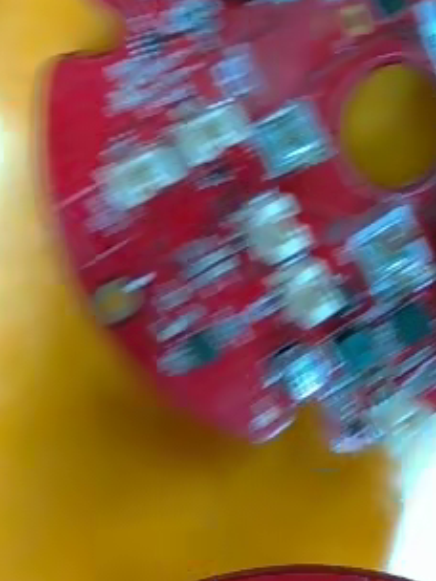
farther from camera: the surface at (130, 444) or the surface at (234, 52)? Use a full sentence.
Of the surface at (130, 444) and the surface at (234, 52), the one with the larger depth is the surface at (130, 444).
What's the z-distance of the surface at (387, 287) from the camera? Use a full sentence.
In camera coordinates, the surface at (387, 287) has a depth of 12.0 cm.
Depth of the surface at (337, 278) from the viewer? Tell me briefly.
The surface at (337, 278) is at a depth of 11.6 cm.
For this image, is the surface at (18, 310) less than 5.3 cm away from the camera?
nope
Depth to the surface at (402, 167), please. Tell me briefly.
The depth of the surface at (402, 167) is 12.2 cm.
